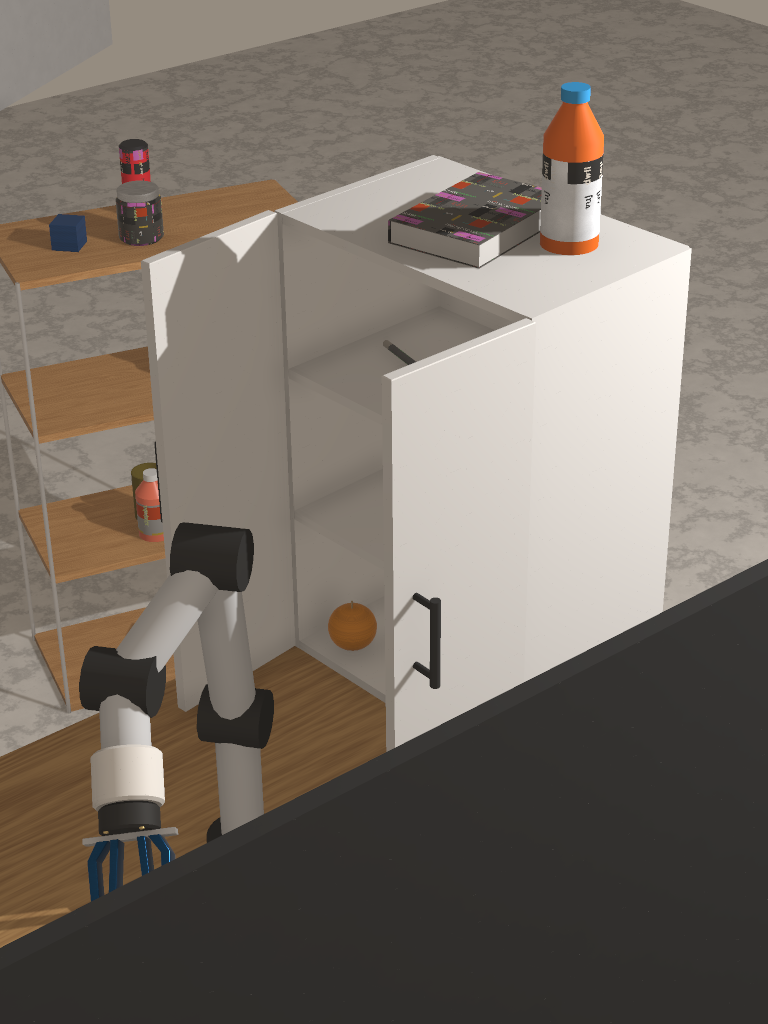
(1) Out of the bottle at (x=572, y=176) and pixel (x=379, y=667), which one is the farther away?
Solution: Pixel (x=379, y=667).
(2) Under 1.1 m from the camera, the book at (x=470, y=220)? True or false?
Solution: False.
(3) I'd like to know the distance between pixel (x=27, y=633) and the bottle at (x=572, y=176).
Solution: ~2.29 m.
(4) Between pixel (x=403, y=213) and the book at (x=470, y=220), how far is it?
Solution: ~0.07 m.
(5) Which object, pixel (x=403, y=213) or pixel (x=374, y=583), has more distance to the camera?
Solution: Pixel (x=374, y=583).
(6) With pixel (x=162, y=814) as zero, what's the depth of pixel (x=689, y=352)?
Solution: ~2.91 m.
